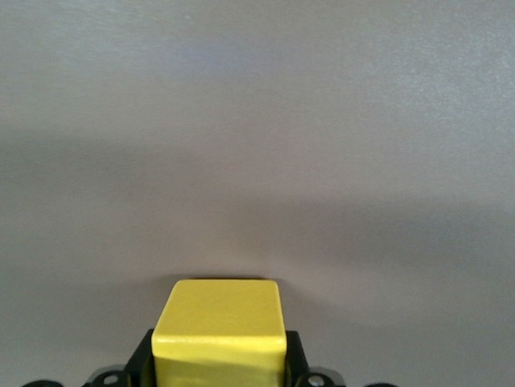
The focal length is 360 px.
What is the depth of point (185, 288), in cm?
16.9
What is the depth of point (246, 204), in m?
0.177
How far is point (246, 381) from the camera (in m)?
0.134
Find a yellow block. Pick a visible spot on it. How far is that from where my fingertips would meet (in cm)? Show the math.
Where the fingertips would meet: pixel (225, 350), depth ≈ 16.4 cm
Yellow block: pixel (219, 335), depth ≈ 13.3 cm
Forward = object depth - fingertip depth = 13.3 - 16.4 = -3.1 cm
Right of the fingertips ≈ 0.0 cm
Down from the fingertips ≈ -1.7 cm
Total distance = √(forward² + right² + down²) = √((-3.1)² + 0.0² + (-1.7)²) = 3.5 cm
